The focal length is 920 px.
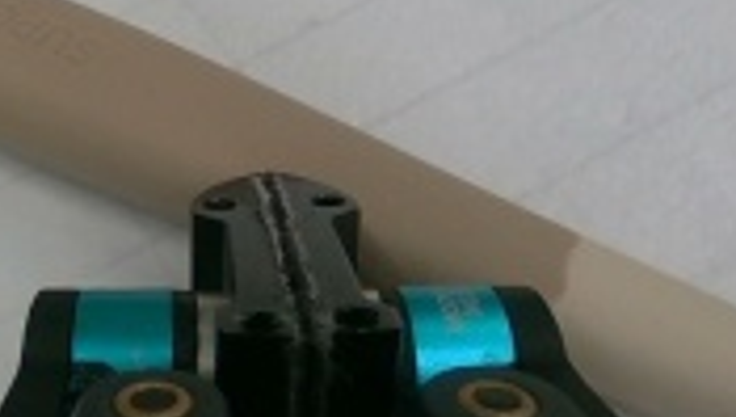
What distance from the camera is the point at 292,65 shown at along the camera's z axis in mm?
132

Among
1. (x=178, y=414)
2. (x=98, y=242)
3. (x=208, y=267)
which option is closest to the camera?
(x=178, y=414)

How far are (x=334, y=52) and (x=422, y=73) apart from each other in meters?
0.013

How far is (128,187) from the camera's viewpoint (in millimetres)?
102

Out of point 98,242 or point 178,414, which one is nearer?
point 178,414

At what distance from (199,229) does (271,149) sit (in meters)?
0.016

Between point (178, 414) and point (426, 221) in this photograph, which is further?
point (426, 221)

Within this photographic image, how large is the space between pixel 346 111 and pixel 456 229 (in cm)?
3.6

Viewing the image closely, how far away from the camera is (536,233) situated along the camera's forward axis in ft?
0.324

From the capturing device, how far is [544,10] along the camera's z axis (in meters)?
0.138

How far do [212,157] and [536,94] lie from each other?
0.166 feet

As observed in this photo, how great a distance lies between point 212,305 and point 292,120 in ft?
0.101

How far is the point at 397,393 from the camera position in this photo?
76 millimetres

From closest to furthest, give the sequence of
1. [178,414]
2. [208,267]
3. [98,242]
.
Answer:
1. [178,414]
2. [208,267]
3. [98,242]

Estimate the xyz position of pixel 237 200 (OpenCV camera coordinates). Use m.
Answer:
(-0.013, -0.001, 0.089)

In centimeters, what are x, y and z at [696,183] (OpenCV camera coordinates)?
(3.9, -0.3, 12.3)

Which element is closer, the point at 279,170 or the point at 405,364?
the point at 405,364

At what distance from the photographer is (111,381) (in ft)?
0.219

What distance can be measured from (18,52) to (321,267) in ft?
0.170

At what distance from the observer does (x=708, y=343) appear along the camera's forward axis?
0.303ft

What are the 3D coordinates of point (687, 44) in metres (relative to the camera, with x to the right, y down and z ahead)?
(0.042, -0.022, 0.135)

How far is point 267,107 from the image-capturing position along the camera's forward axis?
10.4 centimetres

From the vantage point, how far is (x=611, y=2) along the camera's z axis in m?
0.139
